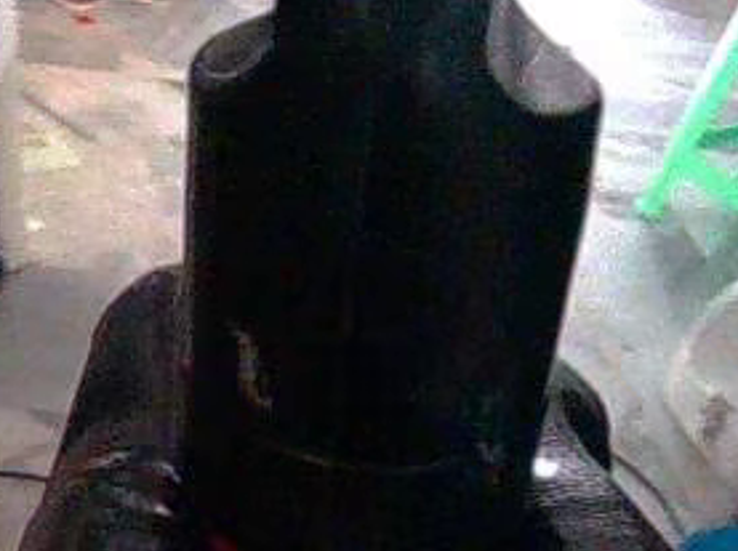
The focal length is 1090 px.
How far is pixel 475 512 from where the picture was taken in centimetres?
6.9

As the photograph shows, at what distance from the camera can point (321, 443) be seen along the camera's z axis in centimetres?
6.4

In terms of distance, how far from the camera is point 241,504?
0.068 meters

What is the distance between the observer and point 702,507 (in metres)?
1.313

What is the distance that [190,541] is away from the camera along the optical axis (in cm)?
6.9

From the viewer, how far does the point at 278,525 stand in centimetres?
6.7

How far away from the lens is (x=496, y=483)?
69 mm

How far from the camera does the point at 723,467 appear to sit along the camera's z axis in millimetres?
1347
